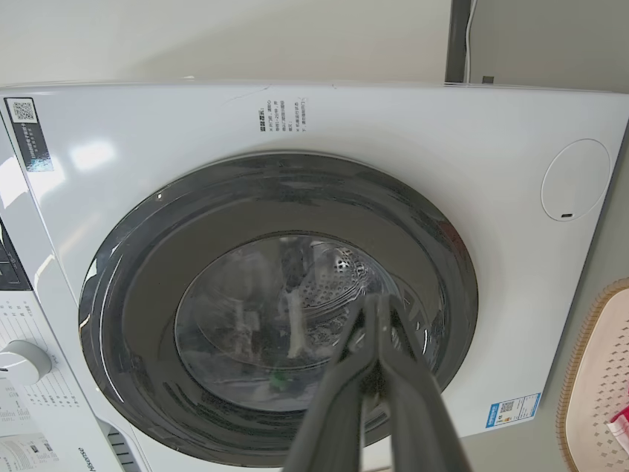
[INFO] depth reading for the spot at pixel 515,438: 0.570 m
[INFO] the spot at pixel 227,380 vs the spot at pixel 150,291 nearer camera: the spot at pixel 150,291
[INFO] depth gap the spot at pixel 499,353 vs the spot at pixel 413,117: 0.108 m
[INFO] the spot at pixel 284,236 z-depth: 0.425 m
